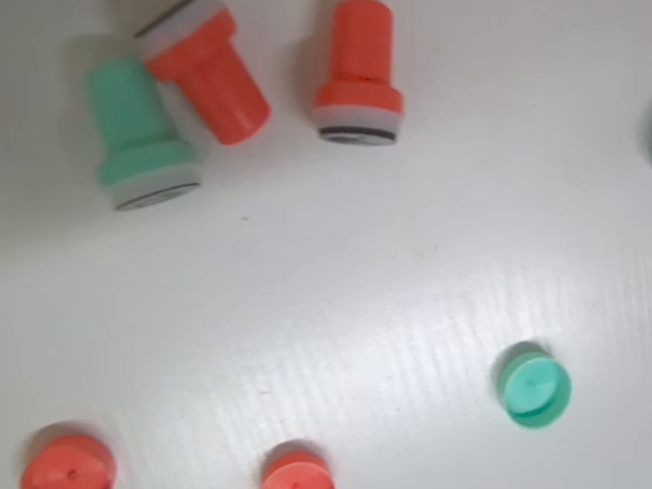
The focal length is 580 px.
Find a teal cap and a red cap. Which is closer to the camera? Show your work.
Teal cap: at (532, 382), depth ≈ 21.5 cm
Red cap: at (71, 472), depth ≈ 18.7 cm
Comparison: 18.7 < 21.5
Closer to the camera: red cap
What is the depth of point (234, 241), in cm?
18.3
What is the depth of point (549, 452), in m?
0.226
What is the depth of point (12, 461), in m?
0.184
